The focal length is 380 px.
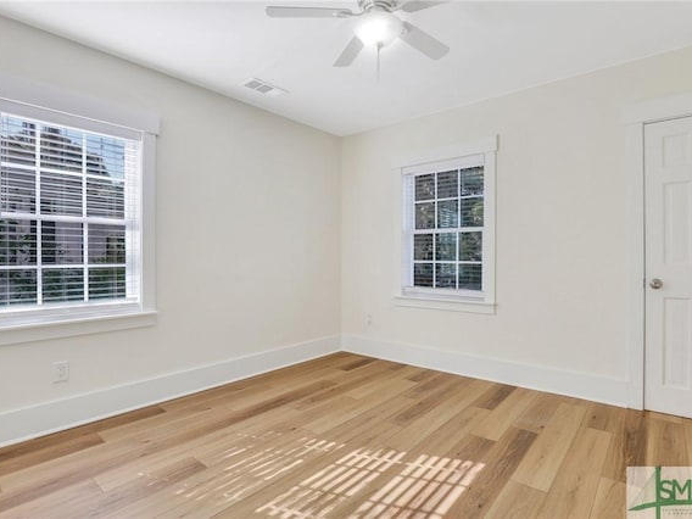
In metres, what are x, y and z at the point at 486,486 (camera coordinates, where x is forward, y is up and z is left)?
(1.86, -1.14, -0.71)

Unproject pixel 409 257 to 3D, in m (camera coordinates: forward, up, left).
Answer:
(4.13, 0.02, -0.71)

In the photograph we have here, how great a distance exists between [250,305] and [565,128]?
3206mm

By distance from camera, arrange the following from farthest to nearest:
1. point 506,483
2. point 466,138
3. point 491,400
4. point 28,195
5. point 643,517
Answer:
point 466,138, point 491,400, point 28,195, point 506,483, point 643,517

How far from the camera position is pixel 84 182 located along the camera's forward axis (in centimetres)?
274

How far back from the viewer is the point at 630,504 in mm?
1681

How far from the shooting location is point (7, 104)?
2.41 m

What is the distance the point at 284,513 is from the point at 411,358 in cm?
249

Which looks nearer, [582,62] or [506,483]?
[506,483]

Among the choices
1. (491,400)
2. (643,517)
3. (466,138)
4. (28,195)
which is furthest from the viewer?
(466,138)

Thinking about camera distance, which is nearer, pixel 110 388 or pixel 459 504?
pixel 459 504

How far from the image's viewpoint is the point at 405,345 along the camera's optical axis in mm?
4058

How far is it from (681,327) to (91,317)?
4170 millimetres

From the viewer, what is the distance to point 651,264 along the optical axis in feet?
8.80

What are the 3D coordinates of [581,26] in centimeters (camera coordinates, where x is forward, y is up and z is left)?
(234, 148, -150)

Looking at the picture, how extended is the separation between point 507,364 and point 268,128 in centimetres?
322

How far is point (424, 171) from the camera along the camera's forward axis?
3.93 m

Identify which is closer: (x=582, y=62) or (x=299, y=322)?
(x=582, y=62)

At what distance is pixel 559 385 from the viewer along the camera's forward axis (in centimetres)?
306

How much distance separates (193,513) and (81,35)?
9.65 ft

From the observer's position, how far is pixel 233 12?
2291 millimetres

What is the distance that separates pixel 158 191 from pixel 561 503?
3.29 metres

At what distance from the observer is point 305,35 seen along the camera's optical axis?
251 centimetres
